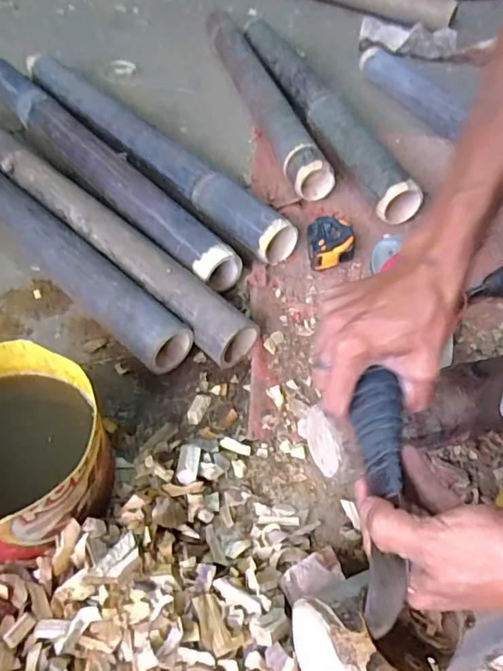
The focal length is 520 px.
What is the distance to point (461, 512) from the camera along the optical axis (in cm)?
26.6

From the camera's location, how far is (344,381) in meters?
0.333

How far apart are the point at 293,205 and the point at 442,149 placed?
272 millimetres

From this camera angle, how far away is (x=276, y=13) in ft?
3.800

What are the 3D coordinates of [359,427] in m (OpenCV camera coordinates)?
(0.069, 0.058, 0.333)

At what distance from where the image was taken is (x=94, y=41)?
3.487 feet

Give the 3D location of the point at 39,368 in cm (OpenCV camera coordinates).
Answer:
(-18.4, 2.9, 45.4)

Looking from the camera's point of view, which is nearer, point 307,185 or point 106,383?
point 106,383

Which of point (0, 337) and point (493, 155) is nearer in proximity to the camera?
point (493, 155)

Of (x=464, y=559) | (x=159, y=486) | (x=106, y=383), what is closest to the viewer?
(x=464, y=559)

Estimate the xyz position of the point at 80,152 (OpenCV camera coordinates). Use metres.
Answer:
(-0.237, -0.254, 0.727)

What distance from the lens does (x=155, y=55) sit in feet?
3.452

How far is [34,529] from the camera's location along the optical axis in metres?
0.367

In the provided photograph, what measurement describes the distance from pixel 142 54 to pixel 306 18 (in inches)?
15.58

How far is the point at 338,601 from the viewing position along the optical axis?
1.044ft

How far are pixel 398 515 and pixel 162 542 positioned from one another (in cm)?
20.4

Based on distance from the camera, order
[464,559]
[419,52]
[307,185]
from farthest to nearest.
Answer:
[419,52]
[307,185]
[464,559]

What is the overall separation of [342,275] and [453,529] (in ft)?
1.377

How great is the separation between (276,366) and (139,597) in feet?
0.824

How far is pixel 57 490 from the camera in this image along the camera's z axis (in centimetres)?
35.7

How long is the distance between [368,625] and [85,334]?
404 millimetres

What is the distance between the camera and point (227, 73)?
95.7 centimetres

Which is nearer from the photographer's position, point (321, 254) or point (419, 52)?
point (321, 254)
